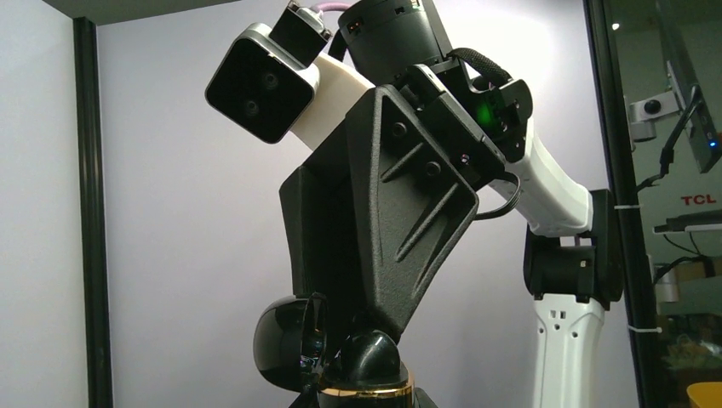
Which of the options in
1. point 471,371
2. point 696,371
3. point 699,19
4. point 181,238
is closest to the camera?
point 471,371

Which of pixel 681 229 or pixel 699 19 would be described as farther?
pixel 699 19

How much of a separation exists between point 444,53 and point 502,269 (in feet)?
1.694

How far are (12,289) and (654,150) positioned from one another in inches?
105.73

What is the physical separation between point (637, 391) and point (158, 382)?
0.893 m

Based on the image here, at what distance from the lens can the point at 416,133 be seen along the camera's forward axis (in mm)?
148

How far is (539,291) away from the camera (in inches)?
16.81

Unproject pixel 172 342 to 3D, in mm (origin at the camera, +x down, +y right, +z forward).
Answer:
(277, -392, 751)

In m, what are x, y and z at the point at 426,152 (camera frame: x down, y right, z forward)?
(-0.022, 0.025, 0.151)

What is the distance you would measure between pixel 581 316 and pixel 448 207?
0.322 meters

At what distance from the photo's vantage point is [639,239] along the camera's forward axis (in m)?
0.605

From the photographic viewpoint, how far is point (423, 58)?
0.235 m

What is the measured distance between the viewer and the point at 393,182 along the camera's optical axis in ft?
0.450

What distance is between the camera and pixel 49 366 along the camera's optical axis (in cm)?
66.4

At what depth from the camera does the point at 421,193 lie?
0.147 meters

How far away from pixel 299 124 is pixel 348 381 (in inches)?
5.38

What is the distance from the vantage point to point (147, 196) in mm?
770

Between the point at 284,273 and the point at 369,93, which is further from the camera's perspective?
the point at 284,273

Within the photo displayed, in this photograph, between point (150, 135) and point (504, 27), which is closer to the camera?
point (504, 27)

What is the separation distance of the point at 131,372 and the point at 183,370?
0.384 feet

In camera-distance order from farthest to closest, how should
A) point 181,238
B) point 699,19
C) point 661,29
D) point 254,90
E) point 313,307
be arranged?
point 699,19 > point 181,238 > point 661,29 > point 254,90 > point 313,307

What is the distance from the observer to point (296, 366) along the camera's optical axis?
100mm

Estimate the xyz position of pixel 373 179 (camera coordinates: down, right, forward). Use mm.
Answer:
(-9, 3, 127)
